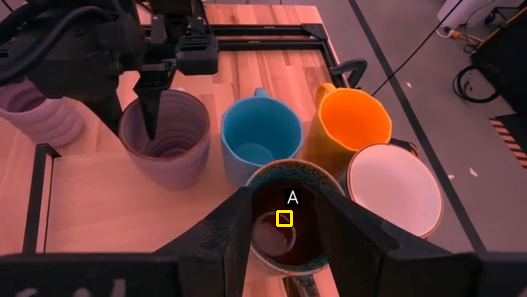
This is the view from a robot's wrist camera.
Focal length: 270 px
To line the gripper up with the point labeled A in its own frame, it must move 13.4 cm down.
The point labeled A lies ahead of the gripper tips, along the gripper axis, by 17.5 cm.
